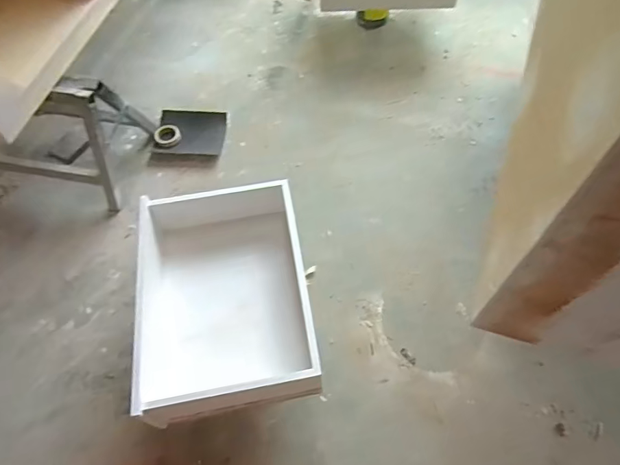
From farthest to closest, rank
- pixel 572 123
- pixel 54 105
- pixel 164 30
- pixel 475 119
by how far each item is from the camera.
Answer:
pixel 164 30 → pixel 475 119 → pixel 54 105 → pixel 572 123

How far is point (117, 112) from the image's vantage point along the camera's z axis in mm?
1560

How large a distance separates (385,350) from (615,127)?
1.076 metres

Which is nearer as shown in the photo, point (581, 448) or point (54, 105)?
point (581, 448)

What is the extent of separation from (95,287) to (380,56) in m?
1.584

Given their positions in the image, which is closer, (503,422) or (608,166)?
(608,166)

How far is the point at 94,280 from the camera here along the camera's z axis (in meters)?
1.549

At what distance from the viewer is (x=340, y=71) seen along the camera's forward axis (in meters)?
2.172

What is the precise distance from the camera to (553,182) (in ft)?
1.920

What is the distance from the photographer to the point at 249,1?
7.197ft

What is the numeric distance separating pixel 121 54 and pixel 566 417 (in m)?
2.238

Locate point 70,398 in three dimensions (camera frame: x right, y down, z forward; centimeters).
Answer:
(-71.3, 49.8, 136.4)

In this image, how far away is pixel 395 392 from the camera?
133.6cm

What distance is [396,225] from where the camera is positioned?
1.606 meters

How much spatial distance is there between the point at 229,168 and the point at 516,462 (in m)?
1.398

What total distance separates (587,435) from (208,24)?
7.423 feet

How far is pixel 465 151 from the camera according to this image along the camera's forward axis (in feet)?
5.899

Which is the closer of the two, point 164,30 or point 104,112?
point 104,112

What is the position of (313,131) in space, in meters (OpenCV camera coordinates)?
(0.017, -0.414, 1.823)

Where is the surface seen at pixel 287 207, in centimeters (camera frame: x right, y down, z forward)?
(-6.2, -7.1, 126.9)

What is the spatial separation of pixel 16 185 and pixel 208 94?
818 millimetres

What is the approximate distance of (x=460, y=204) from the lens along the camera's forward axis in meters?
1.582

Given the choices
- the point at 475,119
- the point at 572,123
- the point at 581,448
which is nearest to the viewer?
the point at 572,123
